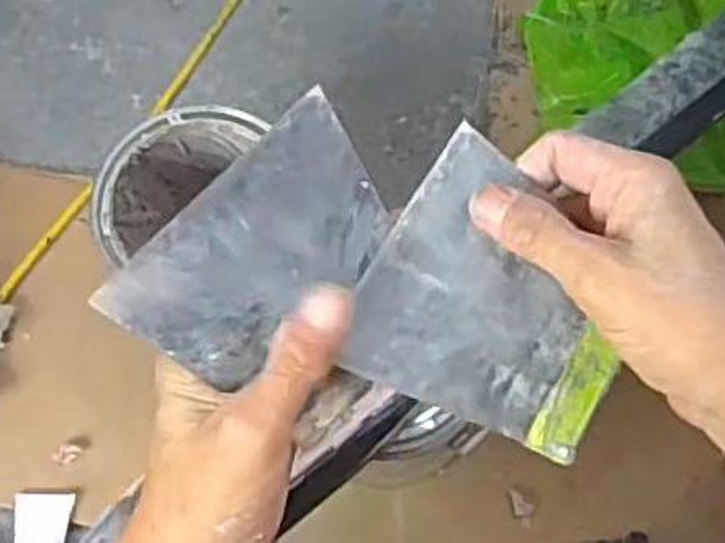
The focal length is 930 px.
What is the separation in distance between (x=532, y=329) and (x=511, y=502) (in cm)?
50.7

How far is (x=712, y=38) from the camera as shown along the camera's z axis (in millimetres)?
764

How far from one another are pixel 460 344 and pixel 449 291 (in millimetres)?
20

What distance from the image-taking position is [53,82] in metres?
0.993

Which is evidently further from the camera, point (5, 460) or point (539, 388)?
point (5, 460)

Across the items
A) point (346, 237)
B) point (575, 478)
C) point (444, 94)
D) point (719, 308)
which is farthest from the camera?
point (444, 94)

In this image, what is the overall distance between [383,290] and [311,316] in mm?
35

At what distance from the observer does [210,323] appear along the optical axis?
323mm

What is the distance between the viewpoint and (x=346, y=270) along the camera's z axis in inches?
13.61

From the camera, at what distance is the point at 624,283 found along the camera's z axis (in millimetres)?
309

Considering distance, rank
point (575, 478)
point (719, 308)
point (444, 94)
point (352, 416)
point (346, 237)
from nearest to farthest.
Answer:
1. point (719, 308)
2. point (346, 237)
3. point (352, 416)
4. point (575, 478)
5. point (444, 94)

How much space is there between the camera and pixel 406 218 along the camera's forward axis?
0.353 m

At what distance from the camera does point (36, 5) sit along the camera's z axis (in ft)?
3.345

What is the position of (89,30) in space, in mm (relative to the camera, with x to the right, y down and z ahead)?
(-293, -259, 1008)

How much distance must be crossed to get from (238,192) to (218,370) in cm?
6.3

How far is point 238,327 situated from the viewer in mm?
329

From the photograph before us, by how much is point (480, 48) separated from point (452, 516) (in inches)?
18.57

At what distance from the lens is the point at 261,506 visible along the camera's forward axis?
1.058ft

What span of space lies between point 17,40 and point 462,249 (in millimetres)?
806

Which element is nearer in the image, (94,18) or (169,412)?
(169,412)

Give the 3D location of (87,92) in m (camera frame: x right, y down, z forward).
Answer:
(-0.288, -0.188, 0.988)

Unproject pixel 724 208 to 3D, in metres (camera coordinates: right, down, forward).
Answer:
(0.360, -0.063, 0.907)

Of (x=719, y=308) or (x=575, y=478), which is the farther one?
(x=575, y=478)
